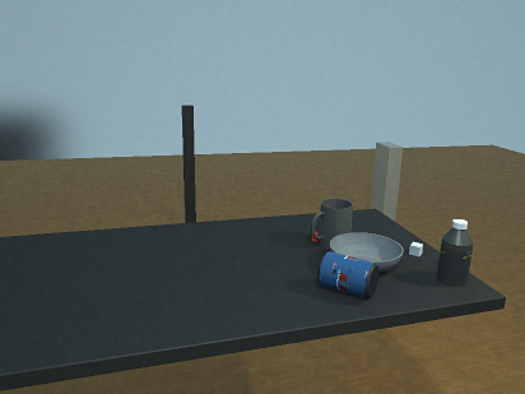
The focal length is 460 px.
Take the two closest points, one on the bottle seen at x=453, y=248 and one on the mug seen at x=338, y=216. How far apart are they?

around 23.5 centimetres

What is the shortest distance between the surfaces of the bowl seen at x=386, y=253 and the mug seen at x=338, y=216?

around 1.5 centimetres

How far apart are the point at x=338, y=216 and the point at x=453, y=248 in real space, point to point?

around 28.5 centimetres

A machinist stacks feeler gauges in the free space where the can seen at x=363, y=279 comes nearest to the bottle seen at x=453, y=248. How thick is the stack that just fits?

around 15.4 centimetres

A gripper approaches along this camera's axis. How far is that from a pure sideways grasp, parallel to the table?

around 18 deg

